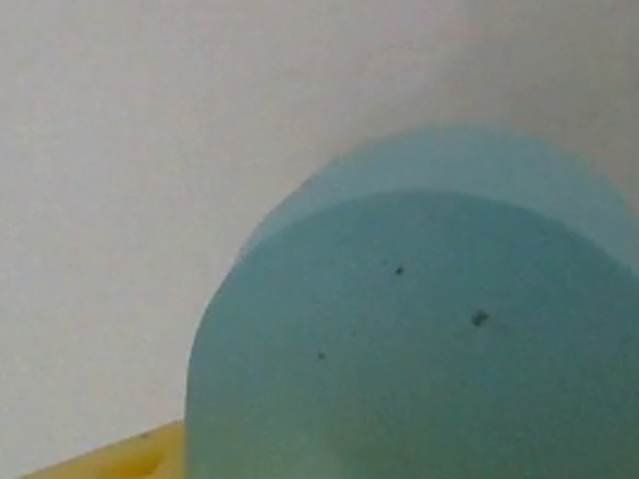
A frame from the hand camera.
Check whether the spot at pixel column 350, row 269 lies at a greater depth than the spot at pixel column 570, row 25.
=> no
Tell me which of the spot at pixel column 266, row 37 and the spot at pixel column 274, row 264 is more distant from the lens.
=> spot at pixel column 266, row 37
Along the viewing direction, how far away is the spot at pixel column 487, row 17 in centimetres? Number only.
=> 11.3
